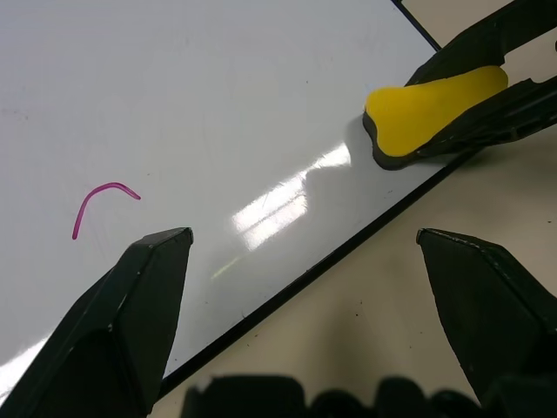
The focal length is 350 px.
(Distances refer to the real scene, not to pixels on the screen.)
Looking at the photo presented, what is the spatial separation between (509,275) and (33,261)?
0.16 metres

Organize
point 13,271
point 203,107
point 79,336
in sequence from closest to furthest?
1. point 79,336
2. point 13,271
3. point 203,107

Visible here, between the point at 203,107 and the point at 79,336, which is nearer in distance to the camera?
the point at 79,336

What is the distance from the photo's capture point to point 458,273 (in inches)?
3.27

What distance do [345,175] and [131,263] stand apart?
119mm

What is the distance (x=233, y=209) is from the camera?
0.15m

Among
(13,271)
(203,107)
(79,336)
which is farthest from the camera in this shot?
(203,107)

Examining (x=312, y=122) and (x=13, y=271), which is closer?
(x=13, y=271)

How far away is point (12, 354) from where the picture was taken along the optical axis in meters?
0.12

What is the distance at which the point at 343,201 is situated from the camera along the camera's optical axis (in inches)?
6.41

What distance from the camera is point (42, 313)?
127mm

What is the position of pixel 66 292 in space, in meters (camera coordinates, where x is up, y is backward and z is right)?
(-0.032, -0.131, -0.082)

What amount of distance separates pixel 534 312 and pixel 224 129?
0.460ft

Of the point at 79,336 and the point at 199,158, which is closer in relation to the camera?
the point at 79,336

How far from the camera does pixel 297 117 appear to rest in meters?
0.17

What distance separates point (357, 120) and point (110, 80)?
0.13m

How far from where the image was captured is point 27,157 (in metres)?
0.15

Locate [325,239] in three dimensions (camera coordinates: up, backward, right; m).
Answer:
(-0.013, -0.155, 0.021)

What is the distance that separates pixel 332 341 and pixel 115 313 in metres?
0.10

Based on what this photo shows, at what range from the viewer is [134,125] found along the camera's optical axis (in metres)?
0.16

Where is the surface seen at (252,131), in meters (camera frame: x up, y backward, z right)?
(0.039, -0.168, -0.013)

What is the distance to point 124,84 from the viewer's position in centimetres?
16.6

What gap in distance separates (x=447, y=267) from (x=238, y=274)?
8.3cm
